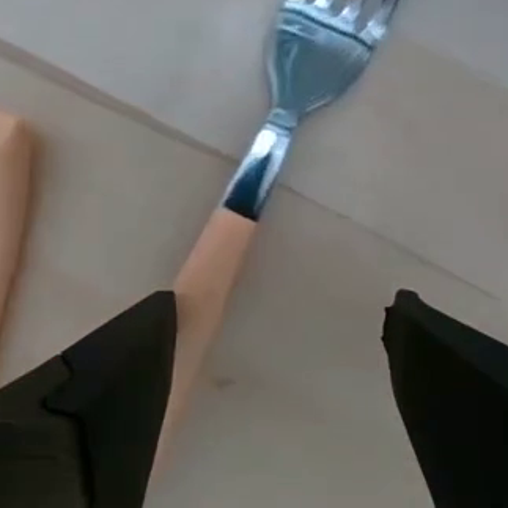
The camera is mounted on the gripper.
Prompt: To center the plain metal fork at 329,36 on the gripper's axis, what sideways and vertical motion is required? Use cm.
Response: Right: 1.1 cm and up: 5.6 cm

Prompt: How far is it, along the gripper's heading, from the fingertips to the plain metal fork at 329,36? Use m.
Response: 0.024 m

